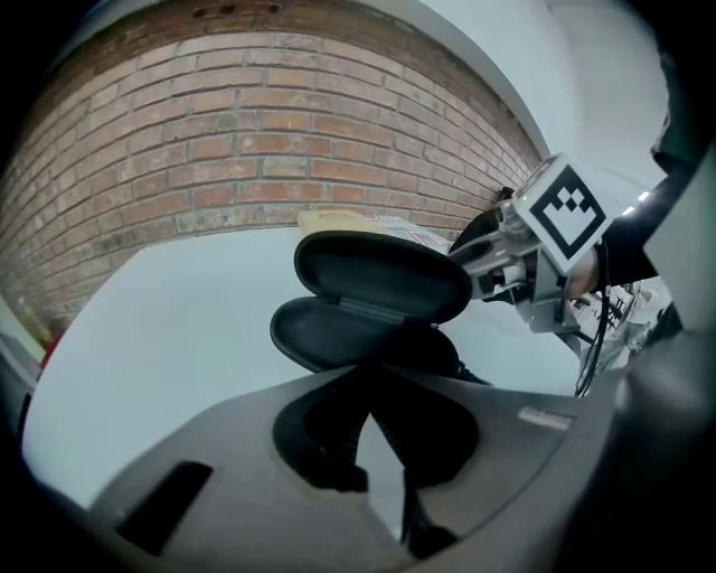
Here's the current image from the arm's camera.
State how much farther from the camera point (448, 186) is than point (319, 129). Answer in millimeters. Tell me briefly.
About 249 mm.
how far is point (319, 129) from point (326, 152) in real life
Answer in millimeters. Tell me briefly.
I get 63 mm.
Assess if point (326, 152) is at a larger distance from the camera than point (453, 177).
No
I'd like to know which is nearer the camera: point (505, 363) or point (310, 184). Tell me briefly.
The closer one is point (505, 363).
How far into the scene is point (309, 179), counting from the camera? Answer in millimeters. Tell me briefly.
About 390 mm from the camera.
